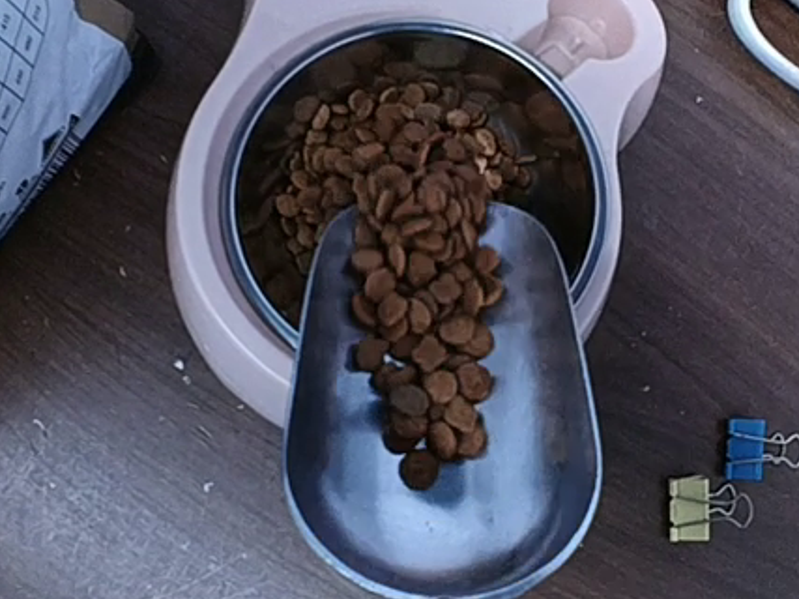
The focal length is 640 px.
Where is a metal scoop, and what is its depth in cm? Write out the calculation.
Position in the image: (453, 549)
Endpoints: (287, 489), (601, 476)
Apparent size = sqrt((601 - 287)**2 + (489 - 476)**2) = 314 px
Real size ~ 5.5 cm
Depth = focal length * real size / apparent size = 640 * 5.5 / 314 = 11.2 cm
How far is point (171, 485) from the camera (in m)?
0.207
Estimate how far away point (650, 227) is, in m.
0.252
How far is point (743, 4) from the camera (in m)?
0.259
